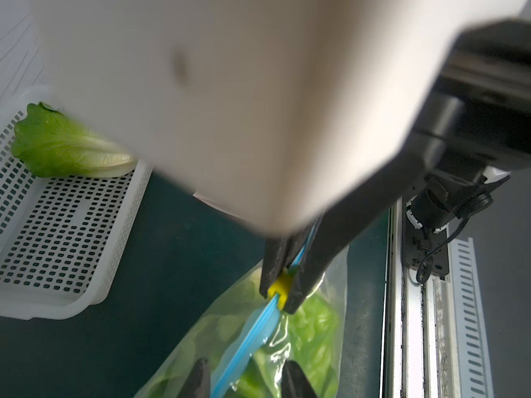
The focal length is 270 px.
how much sideways and how much vertical for the gripper to target the smooth yellow plastic slider
[m] Answer in JSON. Use signs: + is right and up. Answer: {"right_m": 0.014, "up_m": 0.010}
Forward gap along the gripper's pointing direction between gripper tips and the smooth yellow plastic slider in m? Answer in JSON. Answer: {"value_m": 0.030}
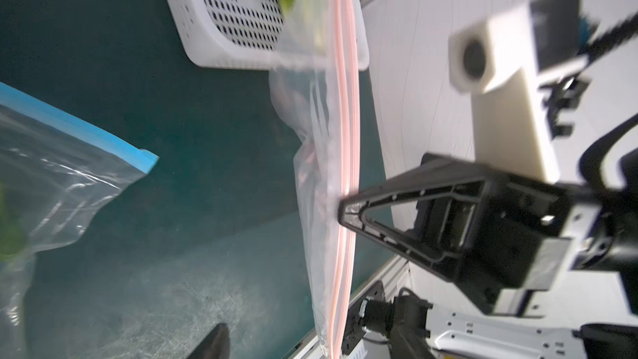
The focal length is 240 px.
how much sideways and how much vertical for the gripper to target the white basket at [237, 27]
[m] Answer in JSON. Use signs: + is right and up. Answer: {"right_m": -0.108, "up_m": 0.148}
Forward gap along the gripper's pointing direction between gripper tips and the white basket in m? Answer in JSON. Answer: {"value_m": 0.364}
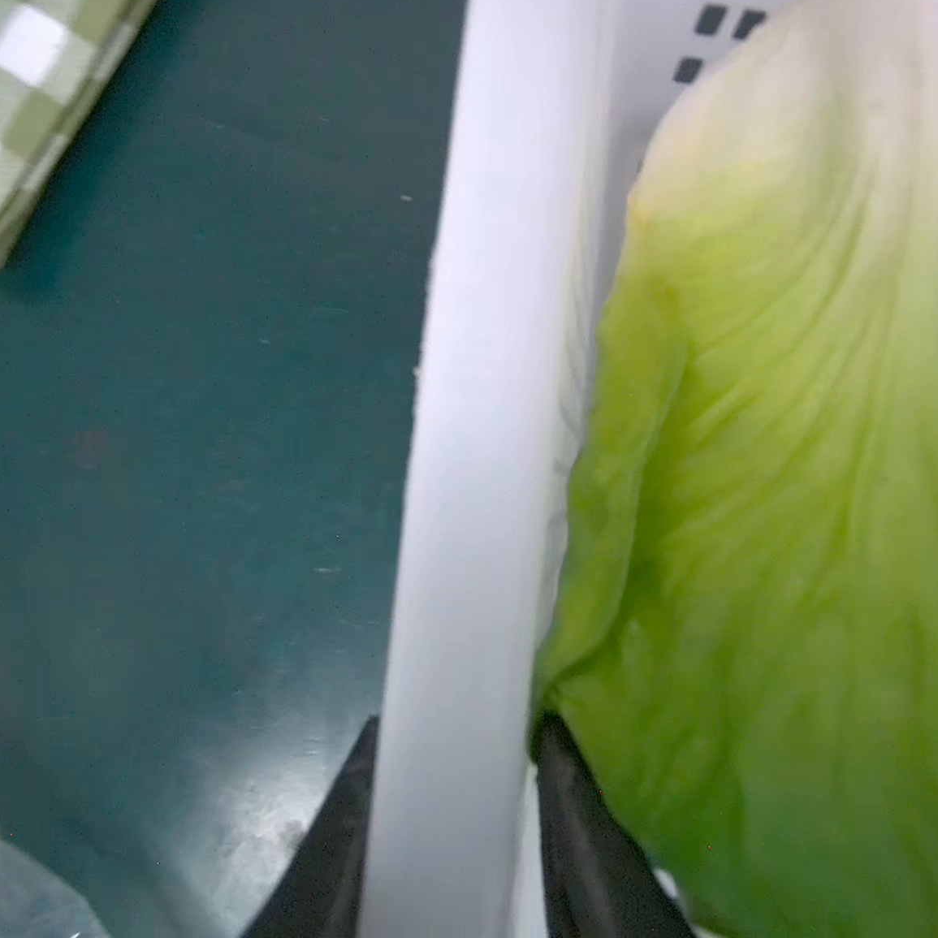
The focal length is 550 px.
how much sideways and how much vertical for the gripper to target the cabbage at [848, 198]
[m] Answer in JSON. Use signs: + is right and up. Answer: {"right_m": 0.065, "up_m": 0.080}
Forward gap along the gripper's pointing direction between gripper tips and the cabbage at [848, 198] in m? Answer in JSON. Answer: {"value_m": 0.037}
